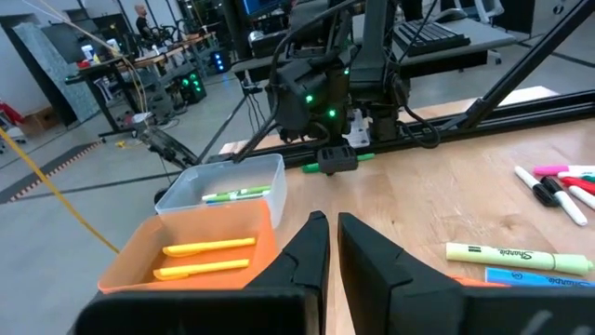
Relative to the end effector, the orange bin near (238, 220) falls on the left.
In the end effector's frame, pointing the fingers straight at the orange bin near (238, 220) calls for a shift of 4 inches left and 6 inches down.
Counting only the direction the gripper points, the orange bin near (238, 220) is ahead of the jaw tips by 11 inches.
